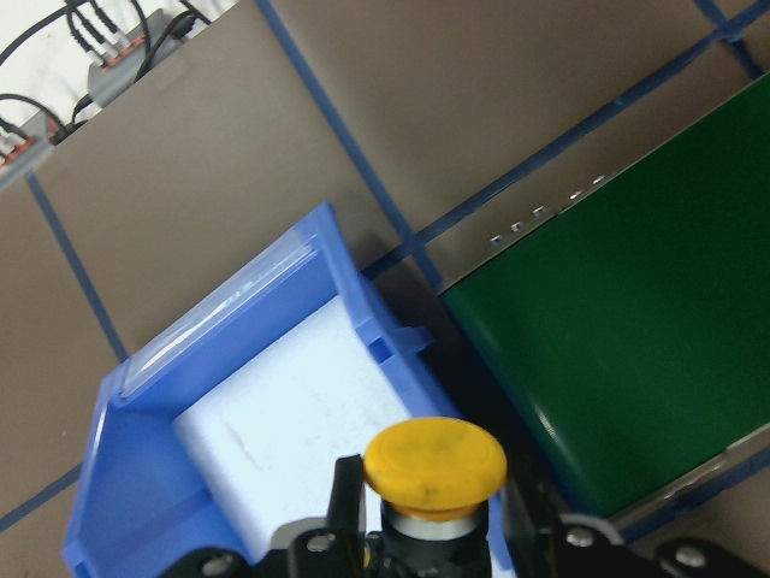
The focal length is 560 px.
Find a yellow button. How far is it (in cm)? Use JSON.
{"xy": [434, 466], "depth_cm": 14.4}
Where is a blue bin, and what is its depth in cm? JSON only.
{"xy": [146, 511], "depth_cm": 33.1}
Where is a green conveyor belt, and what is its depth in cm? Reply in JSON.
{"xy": [619, 324], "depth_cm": 29.7}
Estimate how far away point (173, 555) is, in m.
0.327
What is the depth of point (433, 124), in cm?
39.5
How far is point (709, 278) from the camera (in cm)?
29.0
